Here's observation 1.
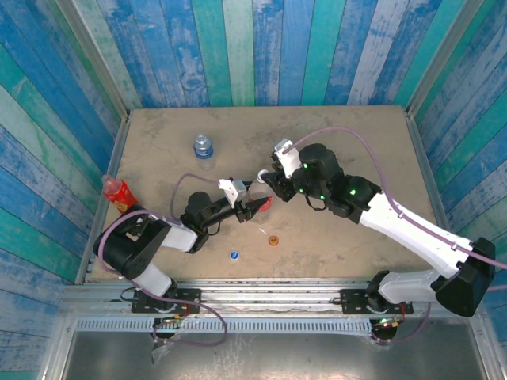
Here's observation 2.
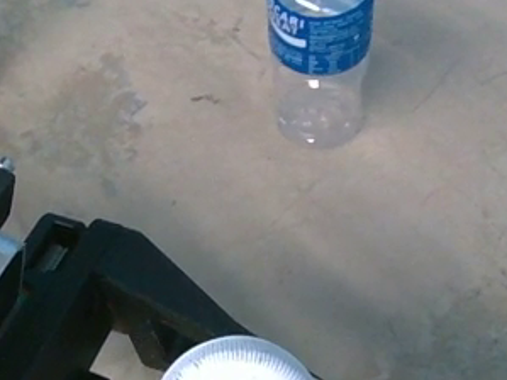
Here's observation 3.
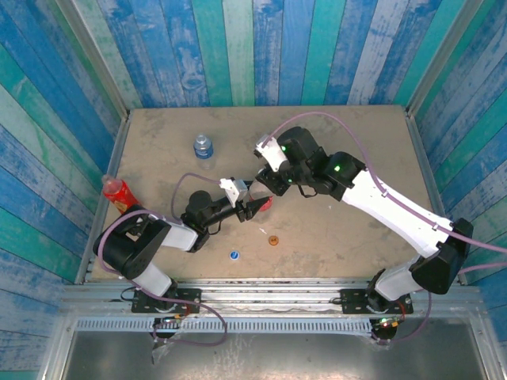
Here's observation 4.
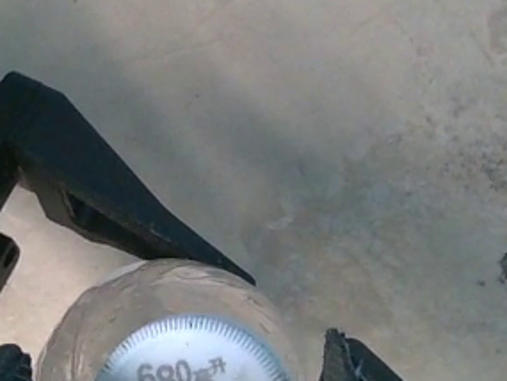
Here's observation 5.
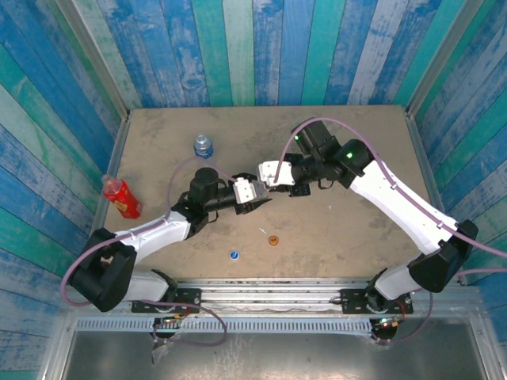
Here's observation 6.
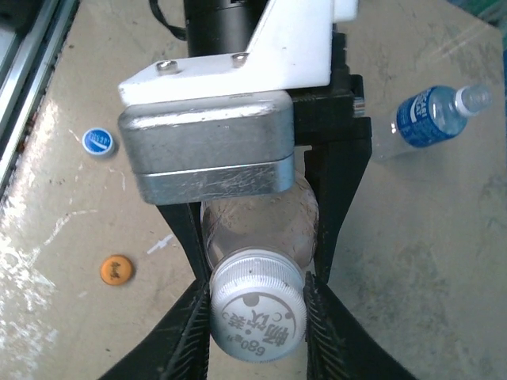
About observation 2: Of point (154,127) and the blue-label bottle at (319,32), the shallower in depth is the blue-label bottle at (319,32).
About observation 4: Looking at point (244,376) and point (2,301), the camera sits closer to point (244,376).
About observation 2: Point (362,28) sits three hundred ninety millimetres from the camera.
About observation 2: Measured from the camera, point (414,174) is four hundred forty-nine millimetres away.
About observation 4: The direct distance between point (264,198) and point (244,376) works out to two hundred eighty-one millimetres.
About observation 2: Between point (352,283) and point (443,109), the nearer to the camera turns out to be point (352,283).
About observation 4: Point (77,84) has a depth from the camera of three hundred eighty-seven millimetres.
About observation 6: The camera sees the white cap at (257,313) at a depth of ninety-one millimetres.
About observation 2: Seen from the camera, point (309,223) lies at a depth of four hundred thirty-four millimetres.
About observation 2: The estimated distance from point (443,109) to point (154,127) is two hundred eleven millimetres.
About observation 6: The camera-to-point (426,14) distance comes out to five hundred fifty-three millimetres.
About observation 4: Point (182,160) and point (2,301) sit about one hundred twenty millimetres from each other.
